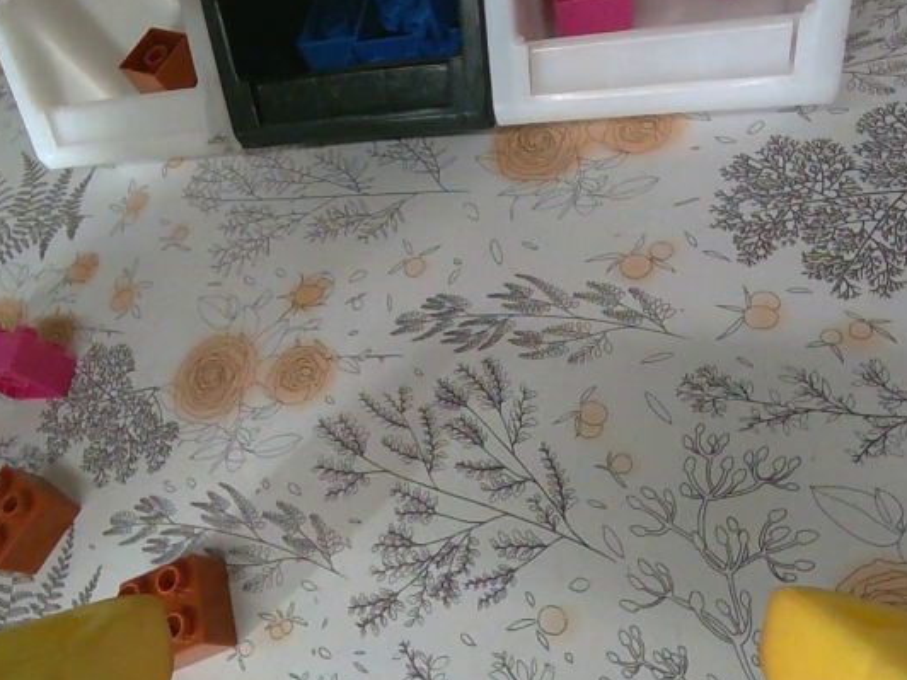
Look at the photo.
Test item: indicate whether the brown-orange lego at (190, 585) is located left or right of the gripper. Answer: Left
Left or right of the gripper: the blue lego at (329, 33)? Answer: Left
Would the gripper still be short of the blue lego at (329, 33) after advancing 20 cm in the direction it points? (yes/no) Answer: Yes
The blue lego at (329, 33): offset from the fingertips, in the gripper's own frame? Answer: Left by 6.1 cm, up by 8.5 cm and forward by 28.7 cm
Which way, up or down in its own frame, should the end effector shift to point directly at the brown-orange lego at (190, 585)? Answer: Down
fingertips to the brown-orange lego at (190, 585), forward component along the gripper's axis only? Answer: 10.6 cm
